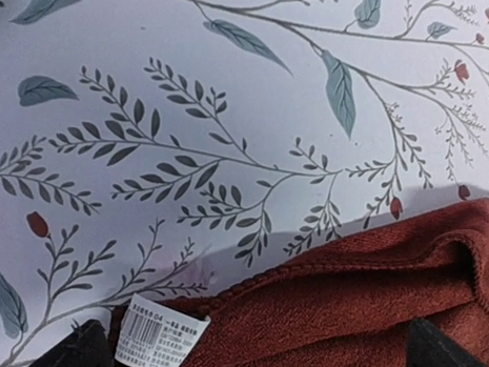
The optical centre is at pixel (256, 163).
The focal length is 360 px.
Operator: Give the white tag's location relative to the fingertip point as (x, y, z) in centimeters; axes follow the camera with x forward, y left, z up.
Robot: (1.2, 3.3, -0.5)
